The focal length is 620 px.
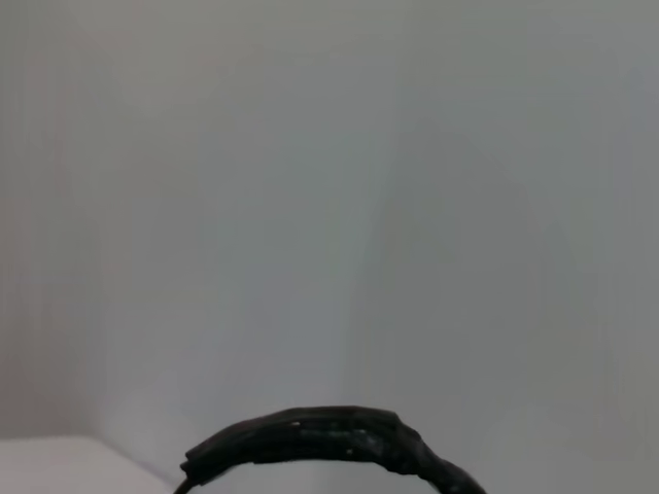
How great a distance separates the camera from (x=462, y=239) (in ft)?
1.673

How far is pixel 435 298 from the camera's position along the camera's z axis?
20.59 inches

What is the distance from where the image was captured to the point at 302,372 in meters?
0.614

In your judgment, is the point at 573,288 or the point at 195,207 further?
the point at 195,207

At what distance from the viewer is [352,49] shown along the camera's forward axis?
0.602 meters

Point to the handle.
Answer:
(330, 444)

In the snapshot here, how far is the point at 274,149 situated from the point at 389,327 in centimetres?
24.2

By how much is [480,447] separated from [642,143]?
0.249 m

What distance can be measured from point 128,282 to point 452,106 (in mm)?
515

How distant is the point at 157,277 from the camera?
2.608ft

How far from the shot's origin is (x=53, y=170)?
3.305 ft

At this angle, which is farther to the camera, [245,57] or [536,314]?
[245,57]

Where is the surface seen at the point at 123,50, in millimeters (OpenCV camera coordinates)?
(-301, -279, 887)

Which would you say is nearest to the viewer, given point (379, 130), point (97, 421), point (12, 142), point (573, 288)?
point (573, 288)

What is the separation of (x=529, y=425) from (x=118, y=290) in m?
0.592

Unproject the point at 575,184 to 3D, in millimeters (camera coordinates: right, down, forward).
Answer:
(172, -46, 452)

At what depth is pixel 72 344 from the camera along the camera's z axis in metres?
0.921

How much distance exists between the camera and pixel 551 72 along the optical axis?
470 millimetres
